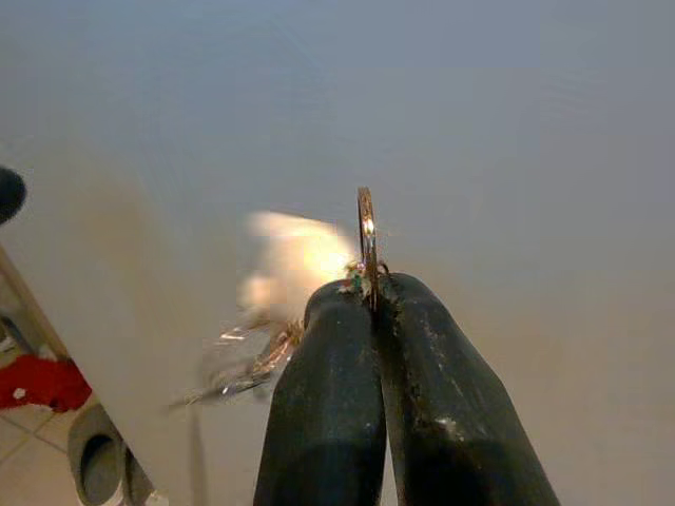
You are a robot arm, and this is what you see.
pixel 329,150 vs pixel 546,178 farther	pixel 329,150
pixel 284,81 camera range (inches)	7.1
pixel 204,454 camera distance (inches)	17.2
pixel 30,375 compared to pixel 567,54, nearer	pixel 567,54
